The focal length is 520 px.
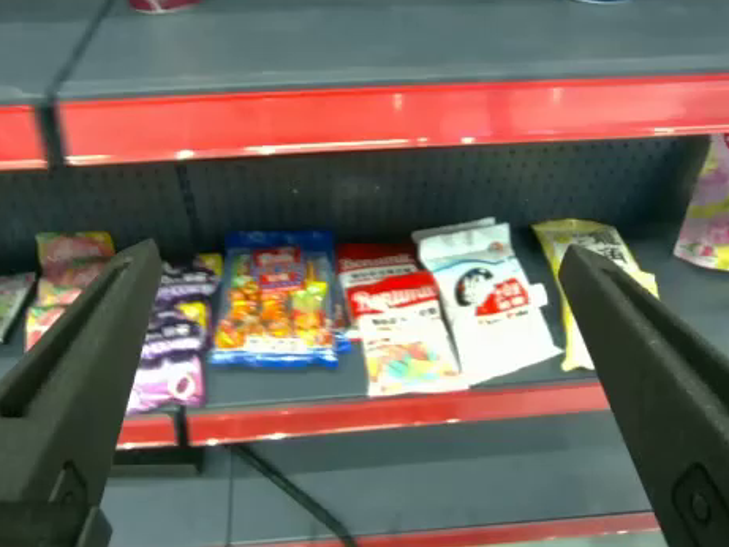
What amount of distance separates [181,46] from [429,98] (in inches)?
7.66

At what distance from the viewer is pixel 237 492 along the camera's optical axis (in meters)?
0.943

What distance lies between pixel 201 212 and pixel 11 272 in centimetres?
32.4

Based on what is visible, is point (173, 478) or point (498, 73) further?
point (173, 478)

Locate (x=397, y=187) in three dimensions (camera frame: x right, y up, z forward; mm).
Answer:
(48, 129, 793)

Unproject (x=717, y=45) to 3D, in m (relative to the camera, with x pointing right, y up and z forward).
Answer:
(0.257, 0.168, 0.404)

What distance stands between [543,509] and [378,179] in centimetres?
67.5

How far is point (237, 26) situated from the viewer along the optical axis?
423 mm

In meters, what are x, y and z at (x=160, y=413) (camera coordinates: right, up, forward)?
(-0.248, -0.171, 0.609)

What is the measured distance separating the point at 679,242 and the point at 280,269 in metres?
0.622

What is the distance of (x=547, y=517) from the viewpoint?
95.7cm

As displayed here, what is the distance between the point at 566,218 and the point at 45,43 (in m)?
0.770

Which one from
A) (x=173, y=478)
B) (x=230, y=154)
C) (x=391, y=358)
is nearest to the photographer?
(x=230, y=154)

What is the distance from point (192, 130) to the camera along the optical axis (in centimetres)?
34.3

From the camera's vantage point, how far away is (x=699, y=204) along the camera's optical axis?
81.4 centimetres

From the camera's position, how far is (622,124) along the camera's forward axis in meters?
0.383

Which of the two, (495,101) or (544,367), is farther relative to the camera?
(544,367)

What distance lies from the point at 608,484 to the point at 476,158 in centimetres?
67.5

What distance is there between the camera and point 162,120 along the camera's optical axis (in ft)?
1.111

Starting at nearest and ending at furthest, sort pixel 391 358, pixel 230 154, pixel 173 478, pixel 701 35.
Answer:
pixel 230 154
pixel 701 35
pixel 391 358
pixel 173 478

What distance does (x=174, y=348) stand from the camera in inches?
26.01

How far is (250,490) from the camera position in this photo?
0.947 meters

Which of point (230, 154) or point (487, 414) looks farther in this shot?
point (487, 414)
